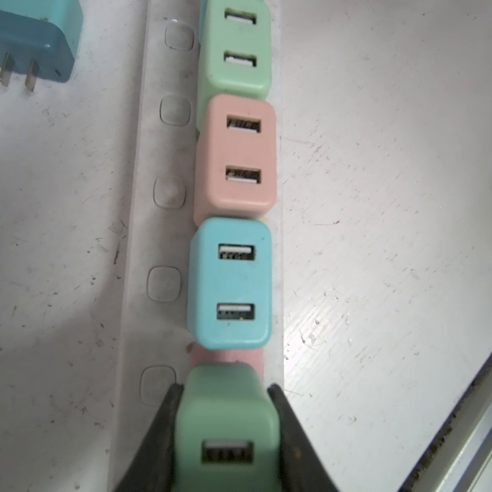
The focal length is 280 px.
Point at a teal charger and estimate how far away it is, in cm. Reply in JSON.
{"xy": [27, 38], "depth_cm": 14.3}
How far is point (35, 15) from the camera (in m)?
0.143
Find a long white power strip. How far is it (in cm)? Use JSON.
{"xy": [138, 255], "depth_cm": 12.9}
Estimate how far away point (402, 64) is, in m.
0.213
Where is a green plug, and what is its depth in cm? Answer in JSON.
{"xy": [227, 425], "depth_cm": 6.8}
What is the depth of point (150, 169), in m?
0.137
